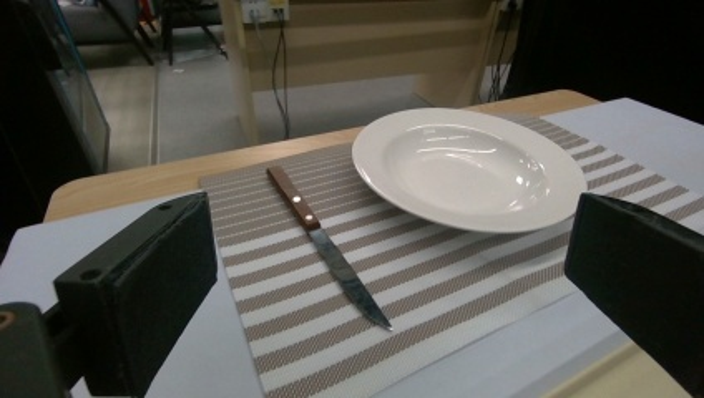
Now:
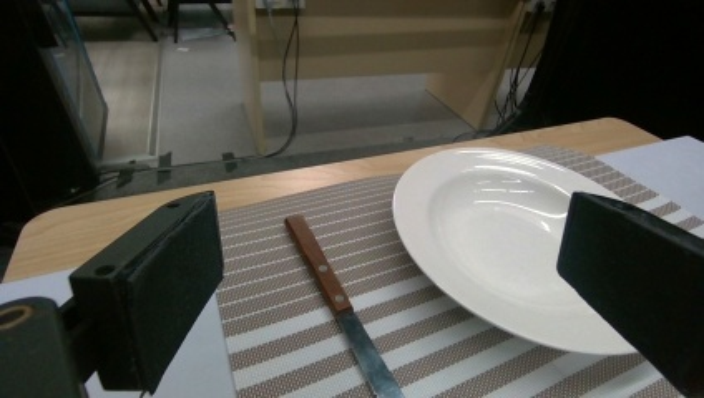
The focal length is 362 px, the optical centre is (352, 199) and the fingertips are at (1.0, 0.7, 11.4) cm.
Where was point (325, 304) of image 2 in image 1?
[299, 224]
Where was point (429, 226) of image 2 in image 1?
[384, 165]
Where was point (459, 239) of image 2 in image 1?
[411, 177]
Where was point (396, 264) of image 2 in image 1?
[358, 197]
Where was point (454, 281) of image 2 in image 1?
[406, 200]
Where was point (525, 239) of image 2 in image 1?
[467, 174]
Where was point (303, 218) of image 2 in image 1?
[281, 168]
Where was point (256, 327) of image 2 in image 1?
[243, 241]
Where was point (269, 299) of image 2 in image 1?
[254, 223]
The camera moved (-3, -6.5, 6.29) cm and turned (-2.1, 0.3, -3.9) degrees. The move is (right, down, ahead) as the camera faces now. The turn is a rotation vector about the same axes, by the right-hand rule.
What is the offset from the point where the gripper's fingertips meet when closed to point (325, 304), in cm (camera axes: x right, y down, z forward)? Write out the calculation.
In image 1: (299, 224)
Lens distortion: small
With the camera's turn undone = (299, 224) rotated by (2.1, -0.3, 3.9) degrees = (296, 207)
Shift in y = 207 - 304 = -97 px
Pixels from centre = 207 - 199 = 8 px
Depth = (focal length * move down - pixels from centre * move ahead) / shift = (362 * (-6.5) - 8 * 6.29) / (-97) = (-2353 - 50.32) / (-97) = -2403.32 / (-97) = 24.8 cm
Right of the camera = (x - centre x) * depth / focal length = (325 - 352) * 24.8 / 362 = -1.8 cm
Down from the camera = (y - centre y) * depth / focal length = (304 - 199) * 24.8 / 362 = 7.2 cm
From the fingertips = (right, down, depth) - fingertips = (-1.8, 7.2, 24.8) - (1.0, 0.7, 11.4) = (-2.8, 6.5, 13.4) cm
Between the fingers? no
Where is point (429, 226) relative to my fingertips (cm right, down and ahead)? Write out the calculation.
In image 1: (384, 165)
Lens distortion: small
With the camera's turn undone = (384, 165) rotated by (2.1, -0.3, 3.9) degrees = (385, 154)
Shift in y = 154 - 226 = -72 px
Pixels from centre = 154 - 199 = -45 px
Depth = (focal length * move down - pixels from centre * move ahead) / shift = (362 * (-6.5) - (-45) * 6.29) / (-72) = (-2353 - (-283.05)) / (-72) = -2069.95 / (-72) = 28.7 cm
Right of the camera = (x - centre x) * depth / focal length = (429 - 352) * 28.7 / 362 = 6.1 cm
Down from the camera = (y - centre y) * depth / focal length = (226 - 199) * 28.7 / 362 = 2.1 cm
From the fingertips = (right, down, depth) - fingertips = (6.1, 2.1, 28.7) - (1.0, 0.7, 11.4) = (5.1, 1.4, 17.3) cm
Between the fingers? no
